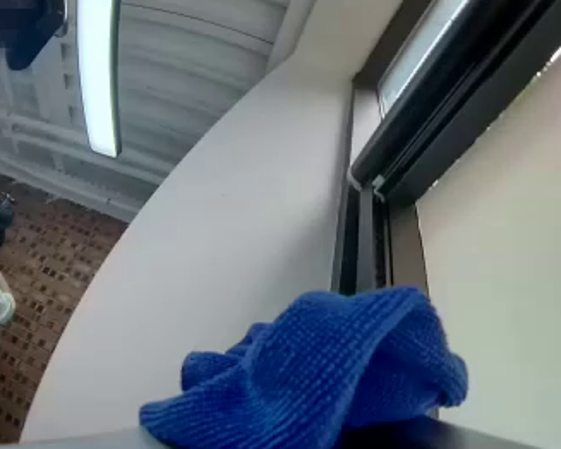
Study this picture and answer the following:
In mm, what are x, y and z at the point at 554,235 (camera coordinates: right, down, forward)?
(216, -2, 142)

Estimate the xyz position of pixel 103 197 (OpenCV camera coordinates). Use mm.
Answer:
(-1299, -234, 1786)

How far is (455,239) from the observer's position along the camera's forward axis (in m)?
0.260

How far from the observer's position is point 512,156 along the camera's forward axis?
21.7cm

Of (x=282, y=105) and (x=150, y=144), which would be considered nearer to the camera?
(x=282, y=105)

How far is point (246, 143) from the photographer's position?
1.649ft

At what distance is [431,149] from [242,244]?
0.276m

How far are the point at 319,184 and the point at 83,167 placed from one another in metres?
2.025

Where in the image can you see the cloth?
[311,374]

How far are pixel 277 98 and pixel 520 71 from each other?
57.2cm

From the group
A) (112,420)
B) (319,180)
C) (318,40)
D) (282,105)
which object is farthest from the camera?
(318,40)

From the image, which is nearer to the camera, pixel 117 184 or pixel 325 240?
pixel 325 240

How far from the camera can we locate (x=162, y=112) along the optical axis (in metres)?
1.631

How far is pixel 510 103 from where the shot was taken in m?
0.240

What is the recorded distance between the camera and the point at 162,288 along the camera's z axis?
0.900ft

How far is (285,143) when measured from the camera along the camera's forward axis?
1.798 ft

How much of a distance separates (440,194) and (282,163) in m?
0.285

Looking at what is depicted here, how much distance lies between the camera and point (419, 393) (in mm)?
66
